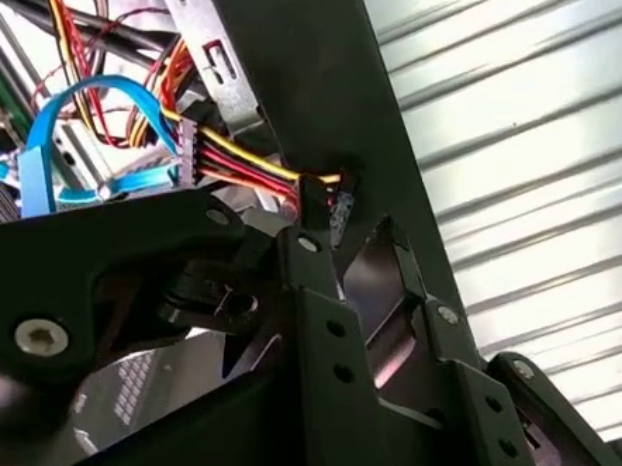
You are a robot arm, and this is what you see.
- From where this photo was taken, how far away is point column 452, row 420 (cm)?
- 9.2 cm.
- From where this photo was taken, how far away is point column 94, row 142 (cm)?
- 33.2 cm.
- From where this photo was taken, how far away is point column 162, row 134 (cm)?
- 22.1 cm.
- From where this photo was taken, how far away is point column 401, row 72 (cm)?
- 32.9 cm.
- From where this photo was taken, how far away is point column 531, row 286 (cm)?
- 39.5 cm.
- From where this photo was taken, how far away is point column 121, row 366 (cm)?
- 28.2 cm.
